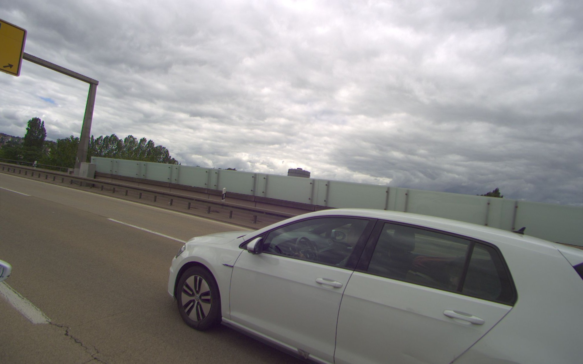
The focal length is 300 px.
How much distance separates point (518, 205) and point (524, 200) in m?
0.18

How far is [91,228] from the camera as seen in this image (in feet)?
23.5

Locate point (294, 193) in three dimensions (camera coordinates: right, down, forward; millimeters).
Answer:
(69, 130, 12397)

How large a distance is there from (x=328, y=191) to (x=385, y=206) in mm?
2220

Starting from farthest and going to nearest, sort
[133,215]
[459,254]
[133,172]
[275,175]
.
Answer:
[133,172] > [275,175] > [133,215] > [459,254]

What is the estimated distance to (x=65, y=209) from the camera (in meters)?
9.52

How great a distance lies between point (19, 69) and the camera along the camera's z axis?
18221 mm

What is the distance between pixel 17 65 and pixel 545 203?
87.4 feet

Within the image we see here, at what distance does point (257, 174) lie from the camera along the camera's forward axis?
528 inches

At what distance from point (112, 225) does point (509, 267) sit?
8.49m

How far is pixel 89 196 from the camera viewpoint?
590 inches

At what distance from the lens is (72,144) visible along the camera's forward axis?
27488mm

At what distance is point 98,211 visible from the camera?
10090 millimetres

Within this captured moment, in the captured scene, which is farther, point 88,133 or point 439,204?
point 88,133

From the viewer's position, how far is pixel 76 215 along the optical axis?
872cm

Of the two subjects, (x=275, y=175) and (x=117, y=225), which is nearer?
(x=117, y=225)

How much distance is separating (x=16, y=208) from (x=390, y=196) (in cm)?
1146

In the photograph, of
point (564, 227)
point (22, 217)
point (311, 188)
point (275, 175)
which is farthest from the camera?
point (275, 175)

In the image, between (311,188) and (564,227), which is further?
(311,188)

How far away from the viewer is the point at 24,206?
9.13 meters

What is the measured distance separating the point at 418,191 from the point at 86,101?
23389mm

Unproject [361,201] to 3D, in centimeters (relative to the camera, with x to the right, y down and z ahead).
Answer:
(252, 41, 1094)

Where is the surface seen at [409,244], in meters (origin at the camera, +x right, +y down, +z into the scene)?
(0.97, 0.43, 2.48)
